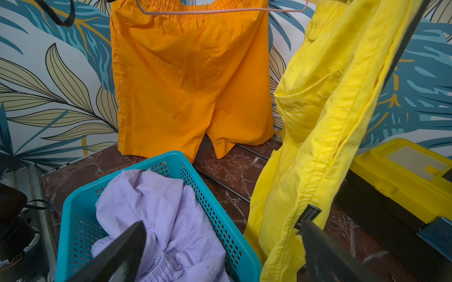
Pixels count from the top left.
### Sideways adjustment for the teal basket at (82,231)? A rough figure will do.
From here, 28 cm left.

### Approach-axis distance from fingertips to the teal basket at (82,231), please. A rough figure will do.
14 cm from the fingertips.

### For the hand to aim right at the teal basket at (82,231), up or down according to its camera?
Shift down.

